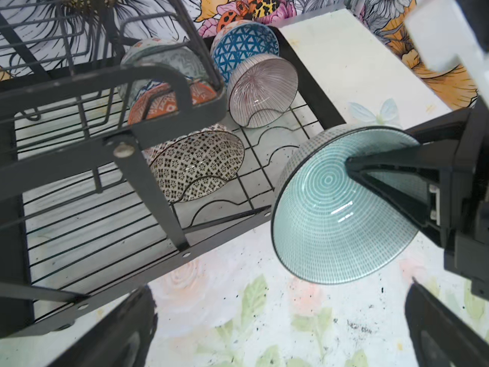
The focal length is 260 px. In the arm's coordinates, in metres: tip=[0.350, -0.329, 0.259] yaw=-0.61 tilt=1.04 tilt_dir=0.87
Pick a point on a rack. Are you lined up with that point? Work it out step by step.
Rack: at (36, 156)
Where the gripper would land if lowered straight down: (247, 322)
Offset right in the image ≈ -0.099 m
Offset up in the image ≈ 0.047 m
Image right, in the arm's axes = (cos(yaw), sin(yaw)) = (cos(-0.61), sin(-0.61)) = (0.820, -0.573)
Image up, in the arm's axes = (-sin(yaw), cos(yaw)) = (0.573, 0.820)
Move = offset right × image right + offset up × image up = -0.099 × (0.820, -0.573) + 0.047 × (0.573, 0.820) = (-0.054, 0.095) m
Goal = tip + move = (0.350, -0.329) + (-0.054, 0.095) = (0.296, -0.234) m
Length of the move = √((-0.054)² + 0.095²) = 0.109 m
Lined up (within 0.02 m)? 0.109 ≥ 0.02, so no
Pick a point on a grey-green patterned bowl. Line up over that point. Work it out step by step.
Grey-green patterned bowl: at (339, 232)
Where the gripper would land if lowered straight down: (247, 322)
Offset right in the image ≈ 0.060 m
Offset up in the image ≈ 0.052 m
Image right, in the arm's axes = (cos(yaw), sin(yaw)) = (cos(-0.61), sin(-0.61)) = (0.820, -0.573)
Image up, in the arm's axes = (-sin(yaw), cos(yaw)) = (0.573, 0.820)
Move = offset right × image right + offset up × image up = 0.060 × (0.820, -0.573) + 0.052 × (0.573, 0.820) = (0.079, 0.008) m
Goal = tip + move = (0.350, -0.329) + (0.079, 0.008) = (0.429, -0.321) m
Length of the move = √(0.079² + 0.008²) = 0.079 m
Lined up to begin with (within 0.02 m)? 0.079 ≥ 0.02, so no
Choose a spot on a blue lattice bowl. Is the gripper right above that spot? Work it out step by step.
Blue lattice bowl: at (246, 39)
Where the gripper would land if lowered straight down: (247, 322)
Offset right in the image ≈ -0.029 m
Offset up in the image ≈ 0.356 m
Image right, in the arm's axes = (cos(yaw), sin(yaw)) = (cos(-0.61), sin(-0.61)) = (0.820, -0.573)
Image up, in the arm's axes = (-sin(yaw), cos(yaw)) = (0.573, 0.820)
Move = offset right × image right + offset up × image up = -0.029 × (0.820, -0.573) + 0.356 × (0.573, 0.820) = (0.180, 0.309) m
Goal = tip + move = (0.350, -0.329) + (0.180, 0.309) = (0.530, -0.020) m
Length of the move = √(0.180² + 0.309²) = 0.358 m
Lined up (within 0.02 m)? 0.358 ≥ 0.02, so no
